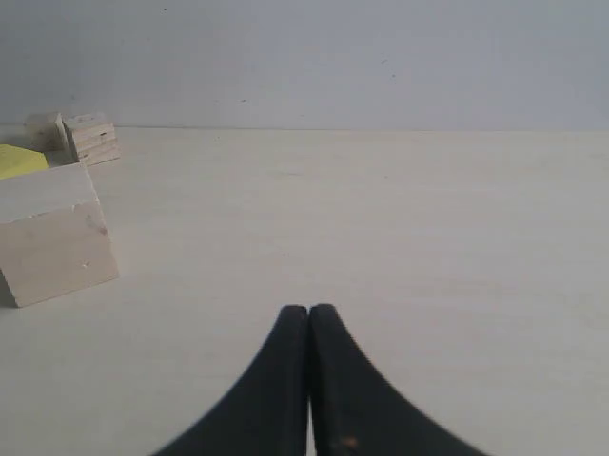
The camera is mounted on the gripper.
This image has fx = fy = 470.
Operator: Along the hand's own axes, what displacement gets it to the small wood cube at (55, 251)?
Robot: The gripper should go 19.4 centimetres to the left, 8.7 centimetres down and 23.9 centimetres forward.
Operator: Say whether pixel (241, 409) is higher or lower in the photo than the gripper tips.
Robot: In the photo, pixel (241, 409) appears lower than the gripper tips.
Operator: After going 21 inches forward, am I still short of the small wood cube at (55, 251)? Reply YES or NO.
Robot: NO.
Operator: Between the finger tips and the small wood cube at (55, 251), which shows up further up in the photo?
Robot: In the photo, the small wood cube at (55, 251) appears further up.
